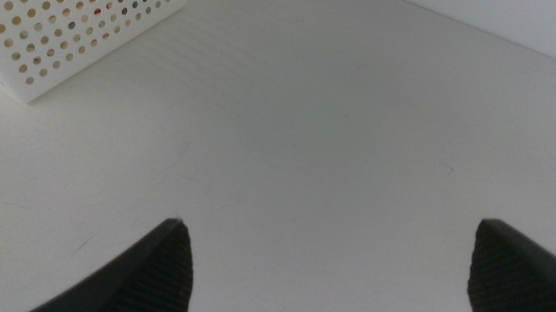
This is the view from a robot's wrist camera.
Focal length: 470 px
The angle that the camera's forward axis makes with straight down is 40 deg.
